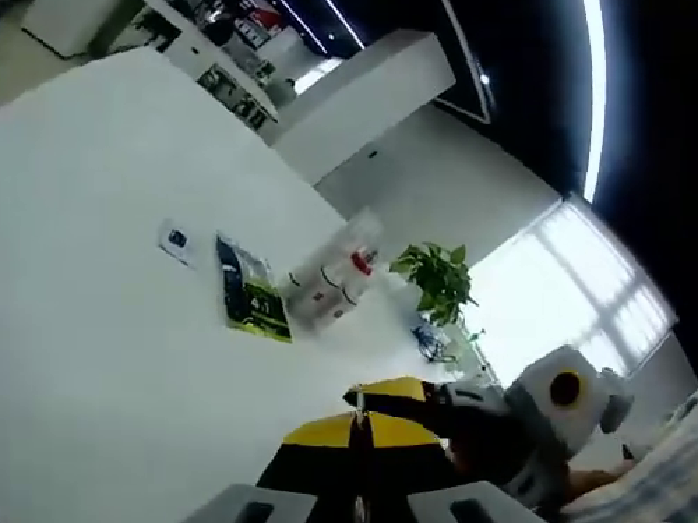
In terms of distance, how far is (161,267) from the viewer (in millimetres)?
262

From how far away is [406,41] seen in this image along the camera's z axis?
2.336m

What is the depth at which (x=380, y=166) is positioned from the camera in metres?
3.494

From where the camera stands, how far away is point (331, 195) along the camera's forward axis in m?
3.671

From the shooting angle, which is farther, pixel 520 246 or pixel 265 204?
pixel 520 246

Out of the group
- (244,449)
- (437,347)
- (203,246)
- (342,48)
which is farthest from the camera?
(342,48)

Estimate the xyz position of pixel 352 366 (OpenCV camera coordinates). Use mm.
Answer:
(6, 184, 498)

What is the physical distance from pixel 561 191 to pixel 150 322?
10.534ft

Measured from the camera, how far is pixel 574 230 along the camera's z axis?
2.172 m

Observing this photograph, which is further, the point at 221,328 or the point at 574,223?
the point at 574,223

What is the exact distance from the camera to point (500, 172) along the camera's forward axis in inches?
107.38

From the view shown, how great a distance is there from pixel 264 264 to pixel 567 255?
269.0 centimetres

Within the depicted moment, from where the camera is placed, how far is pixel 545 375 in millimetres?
152

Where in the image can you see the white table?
(78, 289)

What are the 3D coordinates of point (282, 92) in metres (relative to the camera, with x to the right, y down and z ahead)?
(-0.960, -2.427, 3.665)

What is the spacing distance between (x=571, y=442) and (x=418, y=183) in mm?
3252

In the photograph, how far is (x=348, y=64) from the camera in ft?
8.648

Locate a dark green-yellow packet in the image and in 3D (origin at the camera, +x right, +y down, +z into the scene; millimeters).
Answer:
(247, 297), at (-131, 46, 364)

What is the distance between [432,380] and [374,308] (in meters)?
0.328
